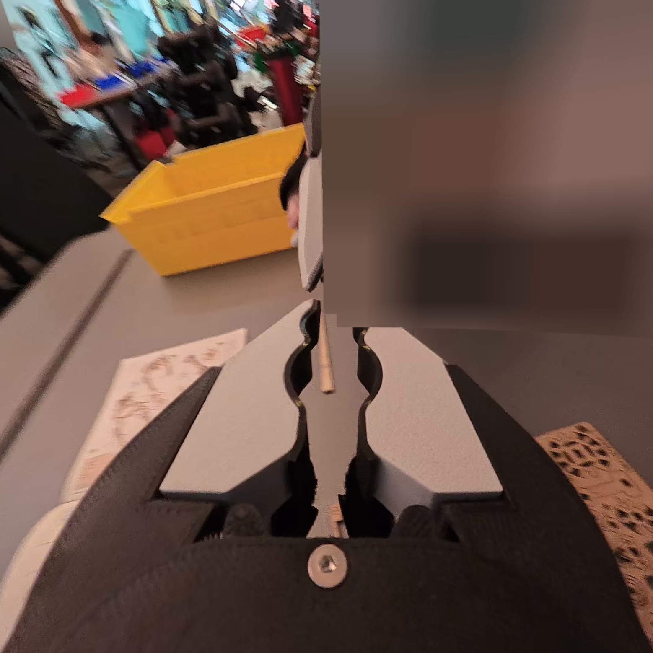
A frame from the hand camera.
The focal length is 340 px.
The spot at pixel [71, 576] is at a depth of 5.4 cm.
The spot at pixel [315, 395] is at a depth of 28.6 cm.
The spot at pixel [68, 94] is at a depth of 344.5 cm.
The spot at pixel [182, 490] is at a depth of 6.5 cm.
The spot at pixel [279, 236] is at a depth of 46.3 cm.
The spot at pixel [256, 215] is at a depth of 43.7 cm.
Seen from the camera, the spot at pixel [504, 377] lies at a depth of 25.5 cm.
